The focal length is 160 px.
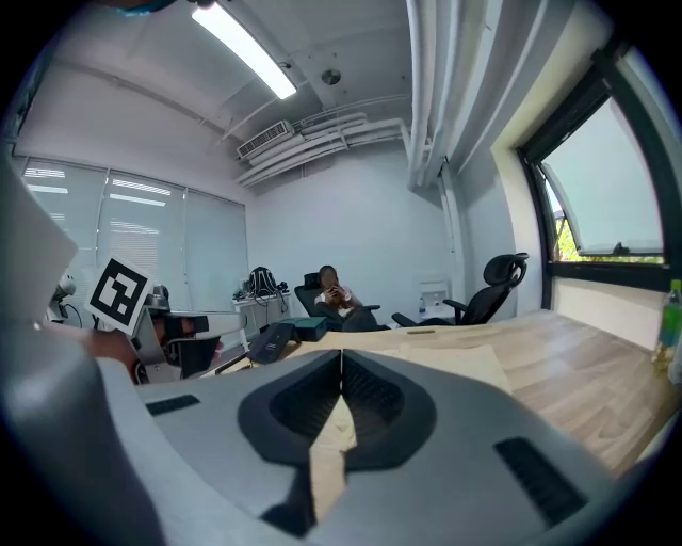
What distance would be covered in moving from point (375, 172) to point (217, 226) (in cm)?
250.6

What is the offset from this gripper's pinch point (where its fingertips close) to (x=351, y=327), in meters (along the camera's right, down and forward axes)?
(0.076, 0.325, 0.905)

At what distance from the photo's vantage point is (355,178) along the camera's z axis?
2124 millimetres

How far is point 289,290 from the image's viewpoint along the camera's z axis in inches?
89.84

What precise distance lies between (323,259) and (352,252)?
42.5 cm

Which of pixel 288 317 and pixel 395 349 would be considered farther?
pixel 288 317

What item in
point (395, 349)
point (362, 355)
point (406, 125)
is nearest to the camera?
point (362, 355)

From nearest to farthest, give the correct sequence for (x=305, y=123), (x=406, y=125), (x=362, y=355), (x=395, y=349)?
(x=362, y=355) → (x=395, y=349) → (x=406, y=125) → (x=305, y=123)

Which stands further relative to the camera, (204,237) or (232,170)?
(232,170)

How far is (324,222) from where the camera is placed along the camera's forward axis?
2257 millimetres

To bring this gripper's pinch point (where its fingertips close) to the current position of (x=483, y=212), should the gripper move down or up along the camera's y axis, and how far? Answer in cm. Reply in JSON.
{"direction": "up", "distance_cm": 54.9}

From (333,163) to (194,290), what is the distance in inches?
107.37

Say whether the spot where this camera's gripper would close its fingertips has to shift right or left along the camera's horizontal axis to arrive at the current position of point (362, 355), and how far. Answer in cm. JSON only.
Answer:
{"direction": "right", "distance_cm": 2.1}

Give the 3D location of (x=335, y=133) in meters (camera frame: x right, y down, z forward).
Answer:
(-0.068, -1.732, 1.689)

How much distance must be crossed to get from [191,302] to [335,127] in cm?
296.5

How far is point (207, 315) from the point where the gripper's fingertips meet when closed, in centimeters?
16.0

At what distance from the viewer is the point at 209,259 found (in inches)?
77.58

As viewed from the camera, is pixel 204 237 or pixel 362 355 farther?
pixel 204 237

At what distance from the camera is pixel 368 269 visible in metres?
2.063

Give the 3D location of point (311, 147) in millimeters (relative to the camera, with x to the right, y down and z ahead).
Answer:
(-413, -1752, 1965)

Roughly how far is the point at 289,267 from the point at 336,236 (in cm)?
87.3

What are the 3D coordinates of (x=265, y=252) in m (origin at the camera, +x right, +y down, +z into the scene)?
(-1.261, -0.299, 2.567)

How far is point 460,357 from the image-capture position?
37.5 cm

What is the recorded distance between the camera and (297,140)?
5.936 feet

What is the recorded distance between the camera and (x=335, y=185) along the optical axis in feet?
7.278

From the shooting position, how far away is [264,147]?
1911 millimetres

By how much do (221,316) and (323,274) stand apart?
1.376 meters
